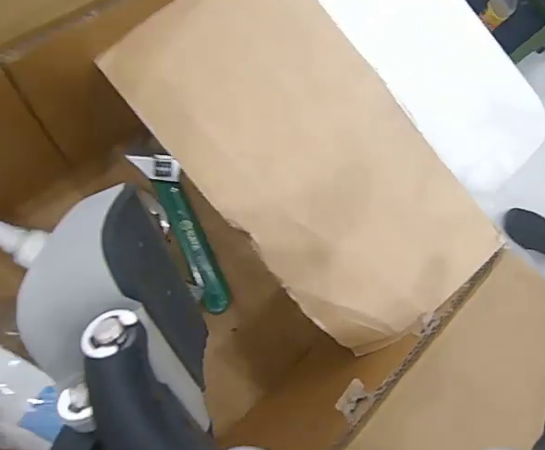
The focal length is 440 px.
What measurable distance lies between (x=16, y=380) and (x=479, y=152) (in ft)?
1.40

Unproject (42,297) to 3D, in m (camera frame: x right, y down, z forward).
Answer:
(-0.040, 0.013, 0.089)

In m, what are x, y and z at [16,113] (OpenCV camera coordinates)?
(-0.131, -0.058, 0.255)

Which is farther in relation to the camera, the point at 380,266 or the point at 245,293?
the point at 245,293

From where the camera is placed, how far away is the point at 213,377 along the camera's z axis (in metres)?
0.35

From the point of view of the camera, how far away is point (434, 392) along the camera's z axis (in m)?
0.22

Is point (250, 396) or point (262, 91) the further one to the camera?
point (250, 396)

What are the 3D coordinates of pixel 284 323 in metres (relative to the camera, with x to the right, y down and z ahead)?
(0.010, 0.079, 0.364)

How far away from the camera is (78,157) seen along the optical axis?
13.30 inches

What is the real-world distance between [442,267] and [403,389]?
6.8cm

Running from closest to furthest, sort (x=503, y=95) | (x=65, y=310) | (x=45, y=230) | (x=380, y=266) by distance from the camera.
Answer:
(x=65, y=310) → (x=380, y=266) → (x=45, y=230) → (x=503, y=95)

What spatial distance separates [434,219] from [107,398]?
7.89 inches

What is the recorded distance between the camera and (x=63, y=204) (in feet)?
1.15

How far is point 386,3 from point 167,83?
317 millimetres

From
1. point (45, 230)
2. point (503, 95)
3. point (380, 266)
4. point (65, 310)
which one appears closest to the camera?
point (65, 310)

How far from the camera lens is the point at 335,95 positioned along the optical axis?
244mm

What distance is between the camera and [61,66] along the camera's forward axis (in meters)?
0.24

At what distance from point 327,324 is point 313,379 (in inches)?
2.75

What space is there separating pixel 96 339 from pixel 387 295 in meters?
0.18

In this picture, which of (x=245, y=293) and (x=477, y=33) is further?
(x=477, y=33)

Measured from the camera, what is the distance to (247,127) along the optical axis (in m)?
0.25

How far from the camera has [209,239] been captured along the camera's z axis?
0.37 meters

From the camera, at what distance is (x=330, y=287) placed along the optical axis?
0.24m
